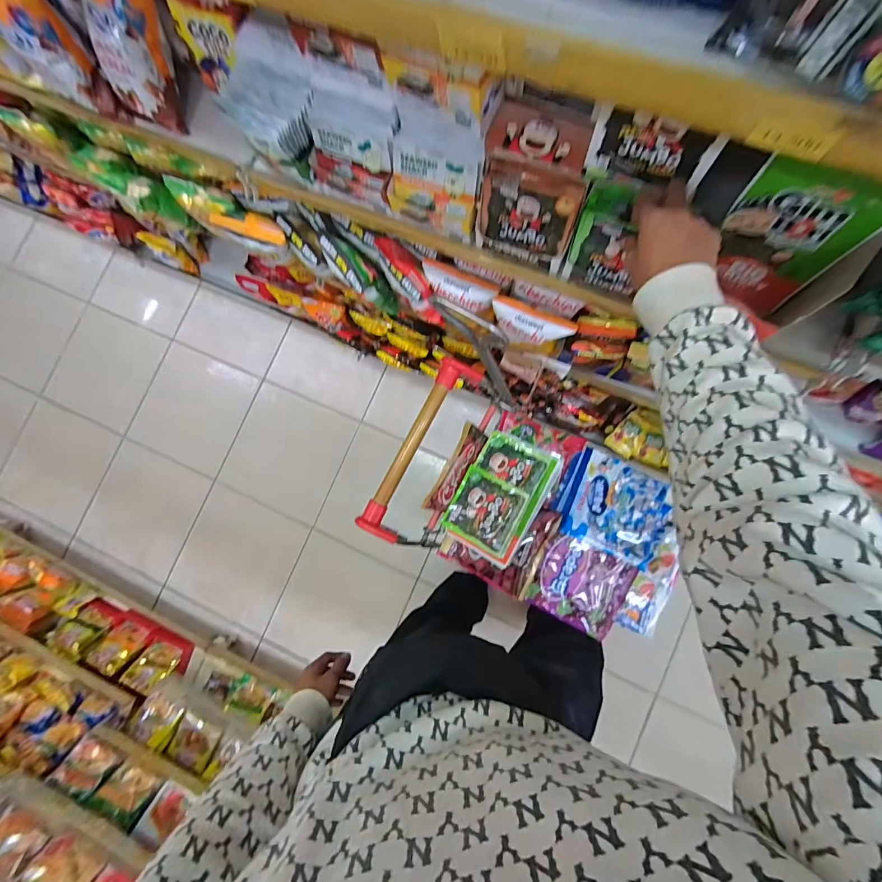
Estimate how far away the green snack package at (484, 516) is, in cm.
72.7
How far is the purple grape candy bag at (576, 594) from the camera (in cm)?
72.2
